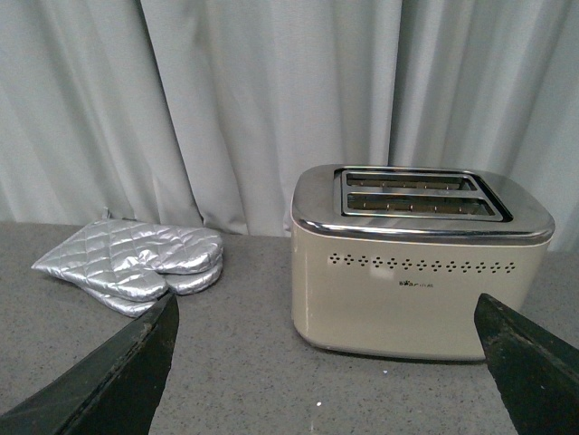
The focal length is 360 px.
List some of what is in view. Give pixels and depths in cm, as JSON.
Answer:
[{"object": "beige toaster", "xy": [416, 263], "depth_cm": 32.9}]

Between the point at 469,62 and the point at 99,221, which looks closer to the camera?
the point at 469,62

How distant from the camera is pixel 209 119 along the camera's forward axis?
1.757 ft

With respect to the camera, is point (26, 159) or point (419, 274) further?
point (26, 159)

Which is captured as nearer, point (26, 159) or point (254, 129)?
point (254, 129)

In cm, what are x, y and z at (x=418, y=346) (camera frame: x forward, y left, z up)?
(38.7, -13.8, -13.5)

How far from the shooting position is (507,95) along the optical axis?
0.49 m

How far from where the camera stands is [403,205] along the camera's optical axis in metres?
0.37

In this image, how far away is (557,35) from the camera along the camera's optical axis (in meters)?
0.49

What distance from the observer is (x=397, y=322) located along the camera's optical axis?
37.1 centimetres

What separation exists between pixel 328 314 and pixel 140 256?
0.984ft

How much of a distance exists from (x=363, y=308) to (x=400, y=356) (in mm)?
85

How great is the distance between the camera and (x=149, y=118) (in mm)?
536

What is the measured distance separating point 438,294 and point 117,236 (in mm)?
476

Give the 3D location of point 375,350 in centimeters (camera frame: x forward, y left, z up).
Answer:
(39.7, -9.5, -14.2)

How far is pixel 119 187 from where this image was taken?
643 mm

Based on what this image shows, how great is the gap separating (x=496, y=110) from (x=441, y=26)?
0.14 meters

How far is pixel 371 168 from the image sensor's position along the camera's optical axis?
43.8 cm
